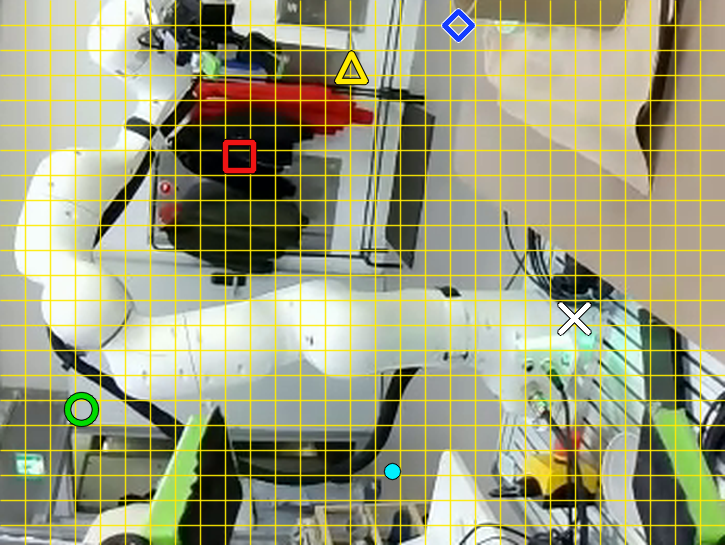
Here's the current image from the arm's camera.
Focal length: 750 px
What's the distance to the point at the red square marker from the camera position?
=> 13.3ft
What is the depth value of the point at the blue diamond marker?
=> 11.9ft
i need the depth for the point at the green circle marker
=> 15.1ft
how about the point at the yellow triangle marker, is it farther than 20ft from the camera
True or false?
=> false
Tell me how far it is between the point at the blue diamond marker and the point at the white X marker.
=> 9.6ft
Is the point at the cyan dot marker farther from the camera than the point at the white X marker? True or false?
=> true
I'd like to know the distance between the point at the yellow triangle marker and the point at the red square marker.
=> 2.8ft
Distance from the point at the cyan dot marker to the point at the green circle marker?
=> 6.7ft
